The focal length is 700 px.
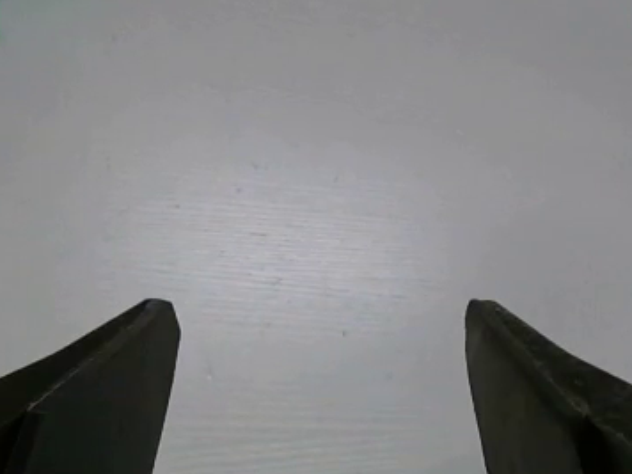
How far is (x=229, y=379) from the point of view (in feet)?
1.310

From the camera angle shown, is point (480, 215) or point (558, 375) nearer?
point (558, 375)

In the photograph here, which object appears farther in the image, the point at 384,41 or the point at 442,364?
the point at 384,41

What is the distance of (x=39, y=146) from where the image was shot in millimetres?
388

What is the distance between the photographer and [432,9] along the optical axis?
52.1 cm

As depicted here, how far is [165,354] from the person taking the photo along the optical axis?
0.471 ft

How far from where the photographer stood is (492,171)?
50.8cm

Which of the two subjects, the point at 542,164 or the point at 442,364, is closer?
the point at 442,364

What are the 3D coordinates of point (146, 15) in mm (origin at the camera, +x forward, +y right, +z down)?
(429, -104, -136)

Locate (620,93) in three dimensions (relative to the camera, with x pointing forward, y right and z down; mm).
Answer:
(585, 262, -124)

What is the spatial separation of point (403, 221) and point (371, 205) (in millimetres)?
25

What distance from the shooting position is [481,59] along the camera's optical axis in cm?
52.9

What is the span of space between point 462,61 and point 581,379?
0.458 meters

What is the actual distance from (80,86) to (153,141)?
0.167 ft

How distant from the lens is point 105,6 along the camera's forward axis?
42.1 centimetres

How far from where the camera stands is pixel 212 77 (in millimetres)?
437

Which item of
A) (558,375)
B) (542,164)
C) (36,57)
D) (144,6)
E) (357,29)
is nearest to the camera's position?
(558,375)

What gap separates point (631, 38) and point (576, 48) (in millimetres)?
73

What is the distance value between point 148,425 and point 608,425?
0.276 ft

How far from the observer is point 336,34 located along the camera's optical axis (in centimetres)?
48.1

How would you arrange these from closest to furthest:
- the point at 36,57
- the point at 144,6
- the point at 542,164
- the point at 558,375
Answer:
1. the point at 558,375
2. the point at 36,57
3. the point at 144,6
4. the point at 542,164

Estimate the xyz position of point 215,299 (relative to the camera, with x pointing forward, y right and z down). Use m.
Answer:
(0.406, -0.058, 0.036)

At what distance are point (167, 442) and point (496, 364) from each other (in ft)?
0.972
